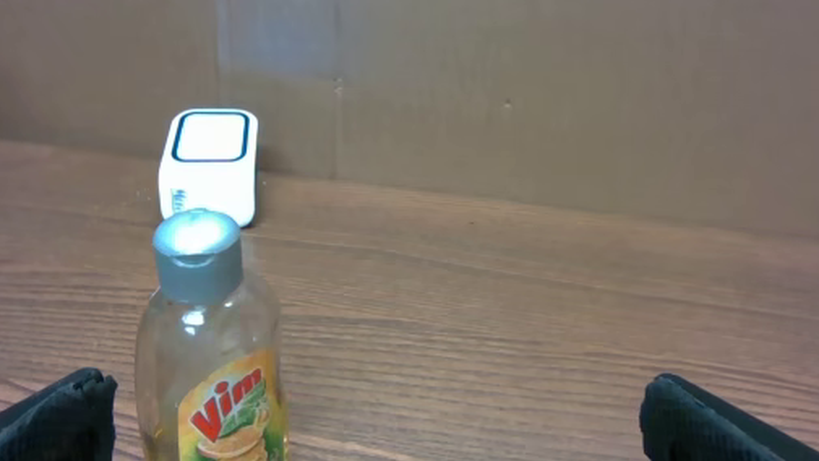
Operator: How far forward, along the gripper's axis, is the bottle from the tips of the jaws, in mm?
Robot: Around 83 millimeters.
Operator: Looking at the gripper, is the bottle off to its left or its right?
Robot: Left.
